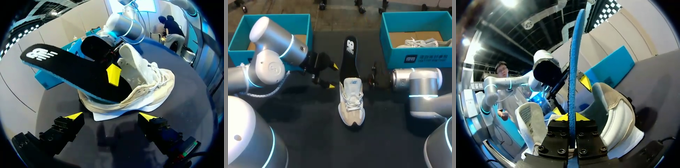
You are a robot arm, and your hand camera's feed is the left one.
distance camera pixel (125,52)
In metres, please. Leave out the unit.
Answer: 0.130
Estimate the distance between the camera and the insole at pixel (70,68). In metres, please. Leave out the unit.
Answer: 0.090
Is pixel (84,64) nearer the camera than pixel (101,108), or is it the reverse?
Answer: pixel (84,64)
